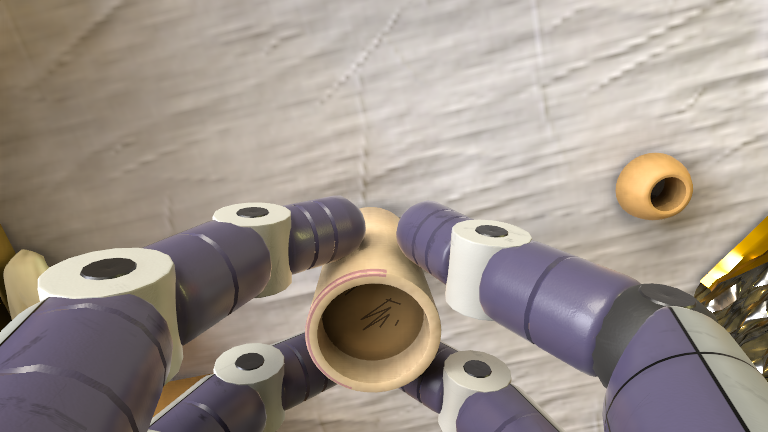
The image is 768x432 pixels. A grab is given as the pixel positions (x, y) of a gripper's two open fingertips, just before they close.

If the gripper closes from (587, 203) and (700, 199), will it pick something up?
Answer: Yes

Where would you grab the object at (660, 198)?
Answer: [[617, 229], [676, 134]]

